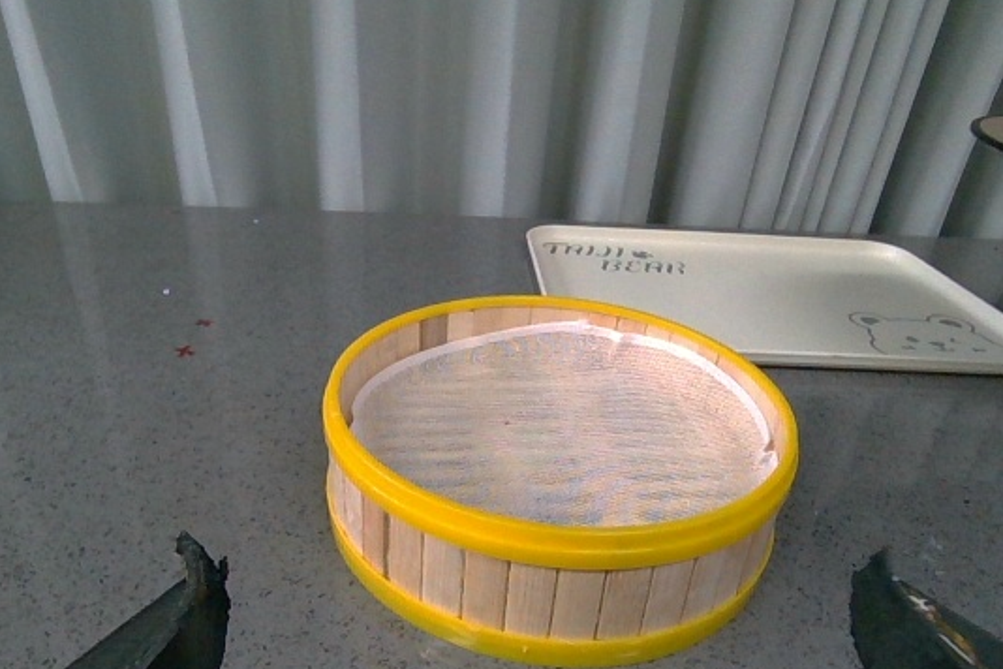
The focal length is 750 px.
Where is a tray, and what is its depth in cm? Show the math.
Position in the image: (784, 294)
Edge pixels: (539, 288), (1000, 311)
Size in the image = sqrt((1000 - 539)**2 + (311 - 288)**2) = 462 px
Real size ~ 38.8 cm
Depth = focal length * real size / size in the image = 750 * 38.8 / 462 = 63.0 cm
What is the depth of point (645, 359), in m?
0.426
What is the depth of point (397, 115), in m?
0.743
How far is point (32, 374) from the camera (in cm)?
47.3
